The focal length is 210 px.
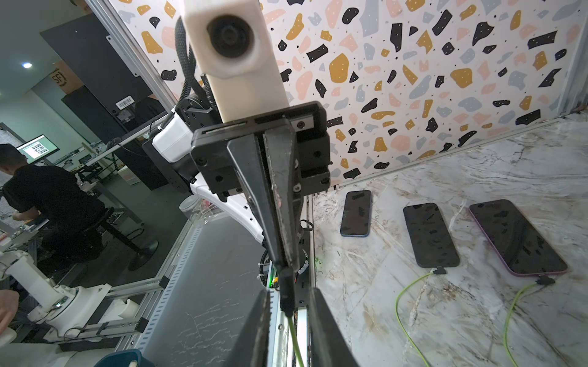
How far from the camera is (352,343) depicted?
363 mm

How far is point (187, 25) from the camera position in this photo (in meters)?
0.089

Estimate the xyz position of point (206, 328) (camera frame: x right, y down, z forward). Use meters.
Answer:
(-0.202, 0.330, 0.498)

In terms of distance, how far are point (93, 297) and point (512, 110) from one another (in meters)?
1.407

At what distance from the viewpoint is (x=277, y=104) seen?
0.149 m

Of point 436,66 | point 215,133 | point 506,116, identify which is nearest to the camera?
point 215,133

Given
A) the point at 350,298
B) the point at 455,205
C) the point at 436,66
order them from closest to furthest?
1. the point at 350,298
2. the point at 455,205
3. the point at 436,66

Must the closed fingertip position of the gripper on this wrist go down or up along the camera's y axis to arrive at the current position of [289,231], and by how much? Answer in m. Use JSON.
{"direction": "up", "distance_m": 0.027}

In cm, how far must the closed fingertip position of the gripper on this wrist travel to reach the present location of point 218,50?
11.4

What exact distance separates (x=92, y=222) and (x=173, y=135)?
2.471 m

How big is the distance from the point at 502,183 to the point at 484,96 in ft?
0.830

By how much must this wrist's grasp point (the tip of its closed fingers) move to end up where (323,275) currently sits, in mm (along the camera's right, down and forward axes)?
(78, 150, 382)

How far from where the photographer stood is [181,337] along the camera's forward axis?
1.662 feet

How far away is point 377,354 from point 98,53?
97.8 centimetres

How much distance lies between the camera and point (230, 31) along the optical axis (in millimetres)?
94

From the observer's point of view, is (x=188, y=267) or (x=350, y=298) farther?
(x=188, y=267)

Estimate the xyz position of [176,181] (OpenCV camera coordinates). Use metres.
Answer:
(-0.239, -0.002, 0.435)

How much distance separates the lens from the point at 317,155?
0.170 meters

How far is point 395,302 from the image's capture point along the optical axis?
1.243 feet

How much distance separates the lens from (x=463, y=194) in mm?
479

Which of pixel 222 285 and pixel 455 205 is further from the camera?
pixel 222 285

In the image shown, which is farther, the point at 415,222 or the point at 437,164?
the point at 437,164

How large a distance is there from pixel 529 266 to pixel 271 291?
0.477 m

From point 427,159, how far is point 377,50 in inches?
13.10

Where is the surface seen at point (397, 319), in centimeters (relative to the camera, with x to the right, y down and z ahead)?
(18.8, 22.5, 36.1)

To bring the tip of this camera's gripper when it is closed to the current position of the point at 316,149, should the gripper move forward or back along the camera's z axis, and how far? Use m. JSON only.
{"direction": "forward", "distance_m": 0.068}

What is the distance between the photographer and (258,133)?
5.35 inches
